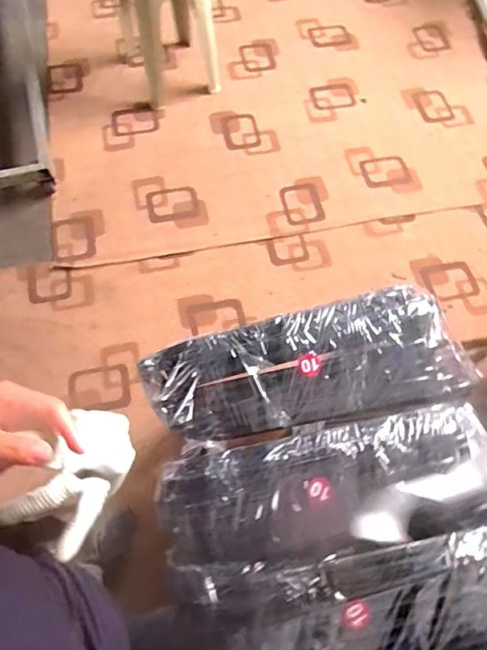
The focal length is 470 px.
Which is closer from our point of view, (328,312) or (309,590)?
(309,590)

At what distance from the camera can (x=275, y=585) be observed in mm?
418

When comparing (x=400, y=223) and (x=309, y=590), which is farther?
(x=400, y=223)

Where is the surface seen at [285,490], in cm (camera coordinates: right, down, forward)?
(4.1, 16.1, 45.3)

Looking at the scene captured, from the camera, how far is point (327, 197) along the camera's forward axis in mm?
1716

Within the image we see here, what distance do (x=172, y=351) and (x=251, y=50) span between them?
1.921m

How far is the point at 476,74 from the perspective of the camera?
6.364 ft

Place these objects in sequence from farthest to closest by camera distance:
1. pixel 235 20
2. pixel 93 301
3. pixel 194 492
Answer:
pixel 235 20 > pixel 93 301 > pixel 194 492

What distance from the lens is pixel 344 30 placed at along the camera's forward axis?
80.76 inches

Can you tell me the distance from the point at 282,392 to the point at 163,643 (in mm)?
272

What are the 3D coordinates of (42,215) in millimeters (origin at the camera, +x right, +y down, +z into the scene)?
(-740, -402, 1727)

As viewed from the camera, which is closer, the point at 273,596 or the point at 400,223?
the point at 273,596

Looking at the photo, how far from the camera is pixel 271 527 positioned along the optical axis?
1.455 feet

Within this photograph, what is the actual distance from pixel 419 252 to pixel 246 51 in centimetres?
115.2

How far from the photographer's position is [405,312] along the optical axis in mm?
520

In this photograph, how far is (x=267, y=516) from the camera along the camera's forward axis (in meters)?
0.446

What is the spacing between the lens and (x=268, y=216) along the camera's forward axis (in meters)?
1.689

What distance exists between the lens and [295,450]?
464 mm

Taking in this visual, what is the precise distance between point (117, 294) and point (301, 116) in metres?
1.057

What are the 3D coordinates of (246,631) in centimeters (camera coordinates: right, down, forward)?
(0.3, 26.6, 40.8)

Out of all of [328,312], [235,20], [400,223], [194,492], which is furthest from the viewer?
[235,20]

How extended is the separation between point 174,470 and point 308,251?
128.4 cm

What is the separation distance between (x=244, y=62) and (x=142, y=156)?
0.627m
